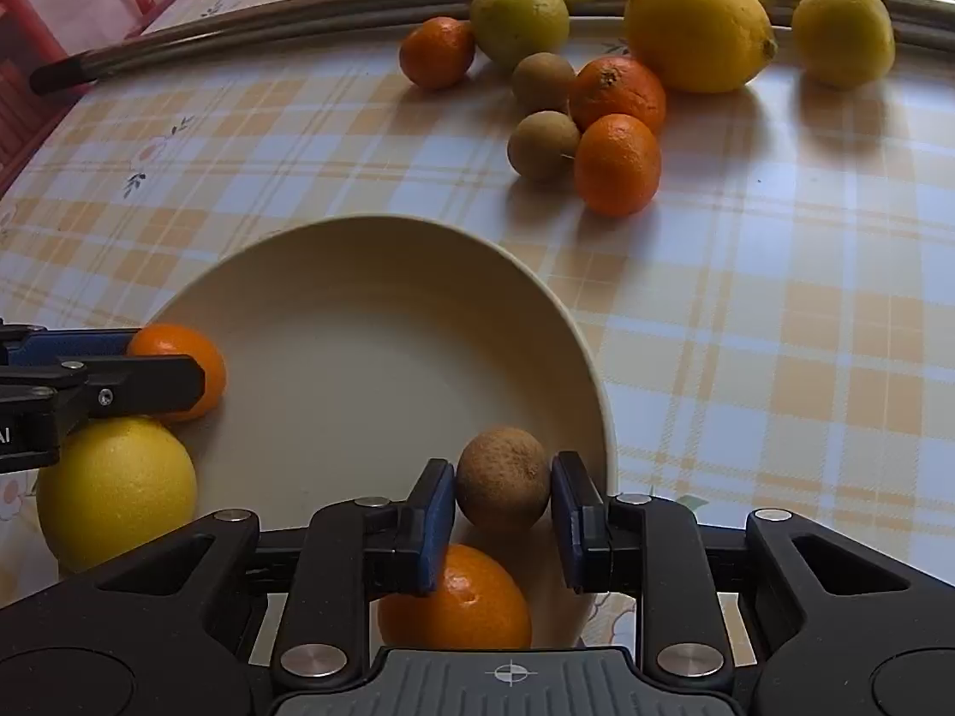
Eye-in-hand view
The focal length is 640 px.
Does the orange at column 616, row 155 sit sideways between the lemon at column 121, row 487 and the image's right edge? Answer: yes
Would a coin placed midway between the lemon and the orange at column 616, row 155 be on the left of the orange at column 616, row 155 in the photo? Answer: yes
